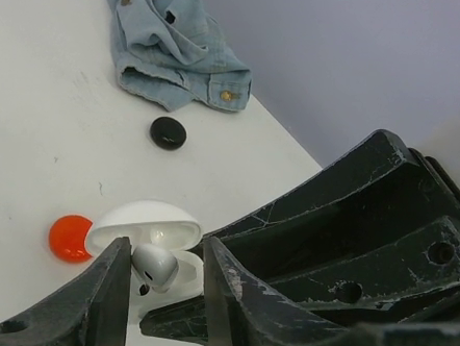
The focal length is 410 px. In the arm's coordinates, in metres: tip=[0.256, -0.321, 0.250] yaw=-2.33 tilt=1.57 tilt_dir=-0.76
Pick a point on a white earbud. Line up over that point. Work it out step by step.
White earbud: pixel (156, 265)
Going straight down, the gripper lands at: (157, 257)
Offset right in the picture ≈ 0.000 m
Offset up in the picture ≈ -0.003 m
Picture right, in the arm's axes = (cos(yaw), sin(yaw)) = (cos(-2.33), sin(-2.33)) = (-0.688, -0.725)
Picture up, in the arm's axes = (-sin(yaw), cos(yaw)) = (0.725, -0.688)
Move = offset right × picture right + offset up × picture up = 0.000 × (-0.688, -0.725) + (-0.003) × (0.725, -0.688) = (-0.002, 0.002) m
Target = tip + move = (0.256, -0.321) + (-0.002, 0.002) = (0.254, -0.319) m
Distance to move = √((-0.002)² + 0.002²) = 0.003 m
Already lined up (within 0.02 m)? 0.003 < 0.02, so yes
